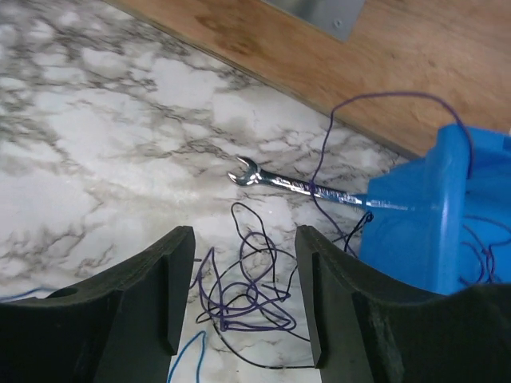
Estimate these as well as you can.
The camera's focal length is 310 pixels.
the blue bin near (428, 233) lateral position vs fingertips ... 4 inches to the right
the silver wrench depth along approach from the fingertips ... 4 inches
